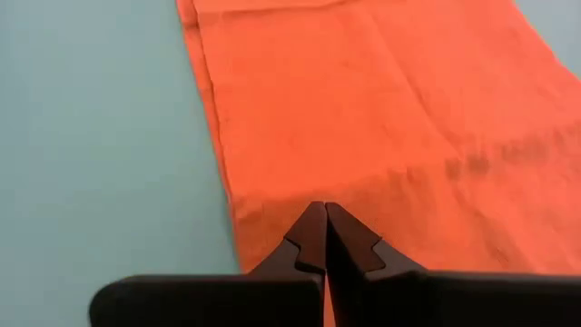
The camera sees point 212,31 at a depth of 18.2 cm.
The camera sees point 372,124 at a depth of 16.3 cm.
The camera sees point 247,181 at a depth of 14.2 cm.
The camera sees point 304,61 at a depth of 17.8 cm.
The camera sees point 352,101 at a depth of 16.8 cm.
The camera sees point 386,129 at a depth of 16.2 cm.
